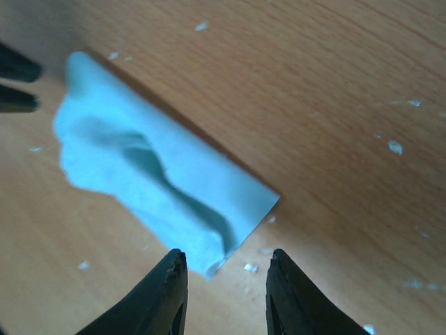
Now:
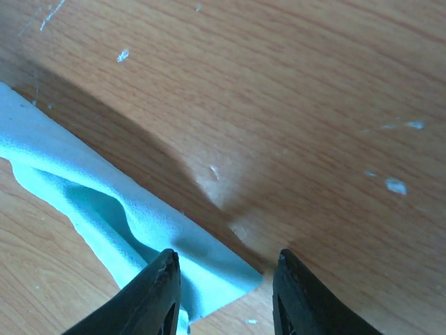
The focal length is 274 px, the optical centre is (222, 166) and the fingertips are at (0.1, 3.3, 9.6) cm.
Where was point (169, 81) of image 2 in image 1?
[235, 51]
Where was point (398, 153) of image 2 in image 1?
[400, 122]
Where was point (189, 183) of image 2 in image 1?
[235, 131]
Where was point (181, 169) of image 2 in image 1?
[230, 120]
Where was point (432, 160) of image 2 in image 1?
[423, 130]
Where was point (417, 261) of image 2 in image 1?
[403, 206]
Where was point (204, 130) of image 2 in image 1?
[255, 90]
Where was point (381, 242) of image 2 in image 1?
[379, 190]
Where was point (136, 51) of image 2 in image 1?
[213, 25]
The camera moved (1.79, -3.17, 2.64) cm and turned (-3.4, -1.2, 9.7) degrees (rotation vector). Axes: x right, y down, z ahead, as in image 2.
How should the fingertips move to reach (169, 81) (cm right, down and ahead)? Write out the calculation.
Same point in image 1: (235, 51)
Lens distortion: small
Without the rotation = (235, 51) rotated by (3.4, 1.2, -9.7) degrees = (220, 30)
Parallax in x = 220 - 169 = 51 px
Pixels from centre = 220 - 222 = -2 px
Depth = (focal length * move right - pixels from centre * move ahead) / parallax = (274 * 1.79 - (-2) * 2.64) / 51 = (490.46 - (-5.28)) / 51 = 495.74 / 51 = 9.7 cm
Right of the camera = (x - centre x) * depth / focal length = (169 - 222) * 9.7 / 274 = -1.9 cm
Down from the camera = (y - centre y) * depth / focal length = (81 - 166) * 9.7 / 274 = -3.0 cm
Offset = (right, down, depth) - fingertips = (-1.9, -3.0, 9.7) - (0.1, 3.3, 9.6) = (-2.0, -6.3, 0.1) cm
Between the fingers? no
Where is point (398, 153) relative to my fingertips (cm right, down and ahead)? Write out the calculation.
Same point in image 1: (400, 122)
Lens distortion: small
Without the rotation = (400, 122) rotated by (3.4, 1.2, -9.7) degrees = (399, 74)
Parallax in y = 74 - 153 = -79 px
Pixels from centre = 74 - 166 = -92 px
Depth = (focal length * move down - pixels from centre * move ahead) / parallax = (274 * (-3.17) - (-92) * 2.64) / (-79) = (-868.58 - (-242.88)) / (-79) = -625.7 / (-79) = 7.9 cm
Right of the camera = (x - centre x) * depth / focal length = (398 - 222) * 7.9 / 274 = 5.1 cm
Down from the camera = (y - centre y) * depth / focal length = (153 - 166) * 7.9 / 274 = -0.4 cm
Offset = (right, down, depth) - fingertips = (5.1, -0.4, 7.9) - (0.1, 3.3, 9.6) = (5.0, -3.7, -1.7) cm
Between the fingers? no
